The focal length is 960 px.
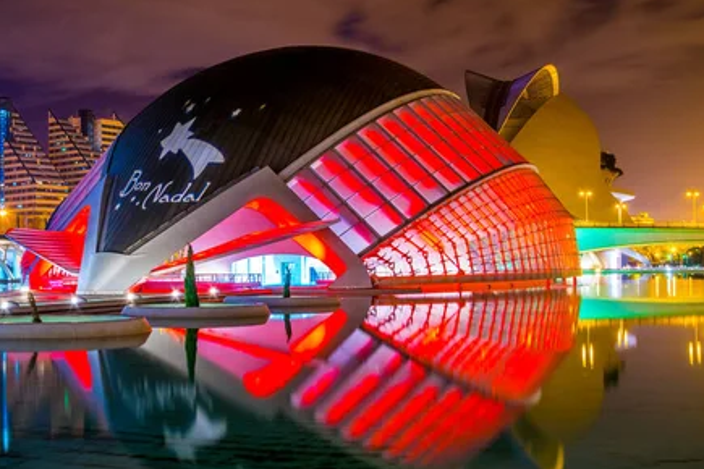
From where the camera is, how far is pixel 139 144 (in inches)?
1781

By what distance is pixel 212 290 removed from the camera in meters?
41.5

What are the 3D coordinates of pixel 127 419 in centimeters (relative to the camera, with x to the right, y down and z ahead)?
(-235, 194, 987)

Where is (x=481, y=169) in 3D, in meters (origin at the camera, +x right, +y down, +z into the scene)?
(6.46, -3.28, 48.41)

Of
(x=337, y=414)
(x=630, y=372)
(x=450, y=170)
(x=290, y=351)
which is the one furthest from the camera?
(x=450, y=170)

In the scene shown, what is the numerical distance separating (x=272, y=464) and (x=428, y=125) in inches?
1616

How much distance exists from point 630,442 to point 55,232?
130ft

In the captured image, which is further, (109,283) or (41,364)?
(109,283)

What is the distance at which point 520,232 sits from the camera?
5323 centimetres

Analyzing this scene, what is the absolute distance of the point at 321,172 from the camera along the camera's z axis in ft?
142

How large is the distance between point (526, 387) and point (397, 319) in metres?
13.8

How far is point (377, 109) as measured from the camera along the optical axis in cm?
4568

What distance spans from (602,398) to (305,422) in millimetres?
3826

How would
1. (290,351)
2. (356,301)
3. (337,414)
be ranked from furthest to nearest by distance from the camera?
(356,301), (290,351), (337,414)

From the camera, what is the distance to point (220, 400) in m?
11.2

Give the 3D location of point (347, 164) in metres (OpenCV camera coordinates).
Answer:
(-0.23, -3.21, 43.82)

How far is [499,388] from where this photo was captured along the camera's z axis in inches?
475

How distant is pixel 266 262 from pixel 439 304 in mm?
23016

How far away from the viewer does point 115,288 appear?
39.4m

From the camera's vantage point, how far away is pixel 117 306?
29996 mm

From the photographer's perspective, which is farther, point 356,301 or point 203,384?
point 356,301

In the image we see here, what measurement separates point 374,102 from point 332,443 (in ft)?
126

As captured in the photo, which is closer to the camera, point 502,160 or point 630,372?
point 630,372
